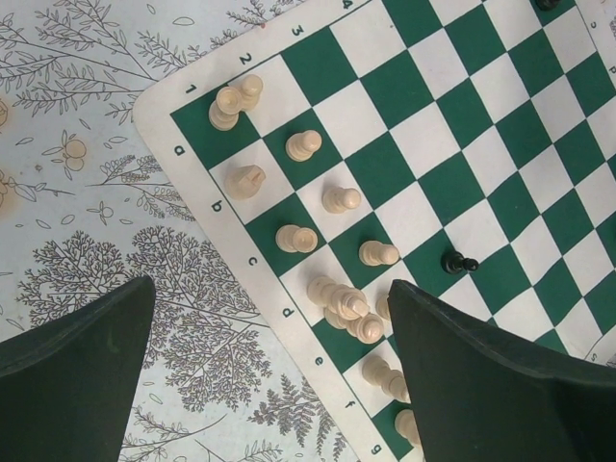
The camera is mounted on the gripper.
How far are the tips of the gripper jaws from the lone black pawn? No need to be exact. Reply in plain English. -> Straight-line range from the fingertips to the lone black pawn: 0.17 m.
